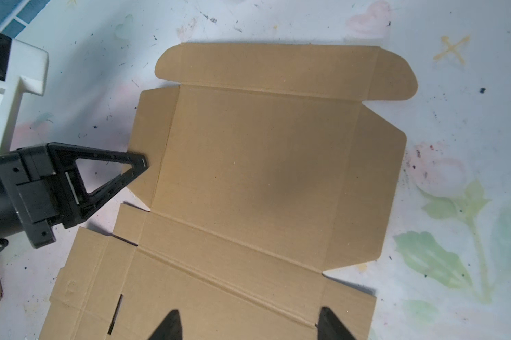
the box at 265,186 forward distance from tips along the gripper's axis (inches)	5.3
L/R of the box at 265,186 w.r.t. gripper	right
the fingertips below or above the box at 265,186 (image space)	below
